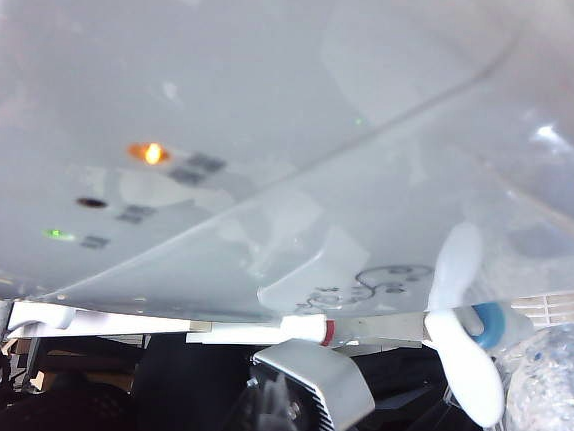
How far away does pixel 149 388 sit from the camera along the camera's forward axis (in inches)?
48.04

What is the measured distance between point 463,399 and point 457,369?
13mm

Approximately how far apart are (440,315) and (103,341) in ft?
4.100

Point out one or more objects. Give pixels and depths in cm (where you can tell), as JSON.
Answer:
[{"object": "vertical switch", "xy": [465, 319], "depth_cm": 17.7}, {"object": "red-collared tap", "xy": [326, 331]}]

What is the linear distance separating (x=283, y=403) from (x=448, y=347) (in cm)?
7.1

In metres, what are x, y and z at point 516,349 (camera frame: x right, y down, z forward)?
(0.097, 0.056, 0.190)

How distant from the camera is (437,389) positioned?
9.75 inches

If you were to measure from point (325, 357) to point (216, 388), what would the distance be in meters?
0.909

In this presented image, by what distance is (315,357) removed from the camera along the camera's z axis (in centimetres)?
18.9

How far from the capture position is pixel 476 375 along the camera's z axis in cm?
17.4

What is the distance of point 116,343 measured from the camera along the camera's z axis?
4.298ft

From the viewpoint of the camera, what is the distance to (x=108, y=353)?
1.263 meters

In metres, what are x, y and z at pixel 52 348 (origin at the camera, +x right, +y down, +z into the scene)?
(-0.574, 0.326, 1.141)

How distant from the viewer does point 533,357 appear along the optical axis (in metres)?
0.190

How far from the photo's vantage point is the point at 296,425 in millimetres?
182
